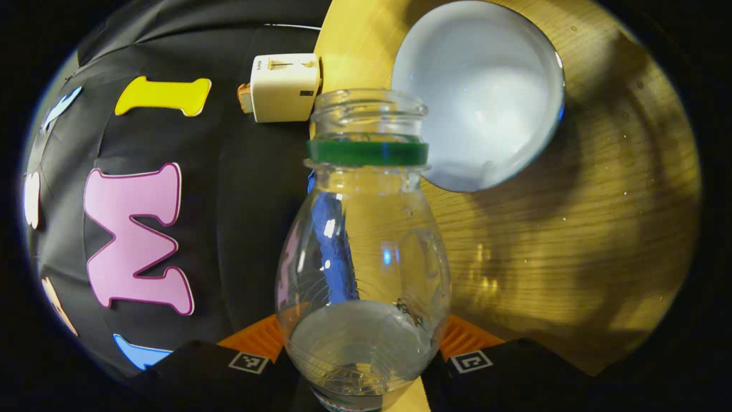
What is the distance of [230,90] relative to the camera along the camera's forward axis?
0.51m

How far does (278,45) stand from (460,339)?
0.94 m

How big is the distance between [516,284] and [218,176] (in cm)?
56.7

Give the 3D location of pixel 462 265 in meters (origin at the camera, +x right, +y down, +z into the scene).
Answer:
(0.075, 0.053, 0.165)

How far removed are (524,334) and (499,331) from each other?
25mm

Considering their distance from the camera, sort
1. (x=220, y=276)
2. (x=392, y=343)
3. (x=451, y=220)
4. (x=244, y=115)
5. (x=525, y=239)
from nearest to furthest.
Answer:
(x=392, y=343) < (x=525, y=239) < (x=451, y=220) < (x=220, y=276) < (x=244, y=115)

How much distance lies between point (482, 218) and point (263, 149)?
54.5 centimetres

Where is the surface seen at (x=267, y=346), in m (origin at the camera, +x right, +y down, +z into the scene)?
(-0.043, 0.070, 0.075)

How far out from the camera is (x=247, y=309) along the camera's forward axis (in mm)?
405

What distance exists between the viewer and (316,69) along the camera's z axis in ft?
1.39

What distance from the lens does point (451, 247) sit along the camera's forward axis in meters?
0.17

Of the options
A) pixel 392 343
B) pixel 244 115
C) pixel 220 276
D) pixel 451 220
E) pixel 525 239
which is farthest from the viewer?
pixel 244 115

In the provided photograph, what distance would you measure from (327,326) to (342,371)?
0.073 feet

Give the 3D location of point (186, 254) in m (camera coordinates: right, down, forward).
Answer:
(-0.378, 0.119, 0.366)

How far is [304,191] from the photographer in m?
0.56

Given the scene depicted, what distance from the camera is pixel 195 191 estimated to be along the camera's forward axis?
1.349 ft

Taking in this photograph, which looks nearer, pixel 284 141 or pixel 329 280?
pixel 329 280

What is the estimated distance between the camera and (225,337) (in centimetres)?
34.9

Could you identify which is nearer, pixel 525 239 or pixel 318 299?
pixel 318 299

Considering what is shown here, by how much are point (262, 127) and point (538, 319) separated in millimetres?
679

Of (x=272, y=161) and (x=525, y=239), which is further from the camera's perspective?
(x=272, y=161)

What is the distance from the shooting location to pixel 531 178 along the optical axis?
0.10 metres

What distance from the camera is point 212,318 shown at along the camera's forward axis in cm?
35.1
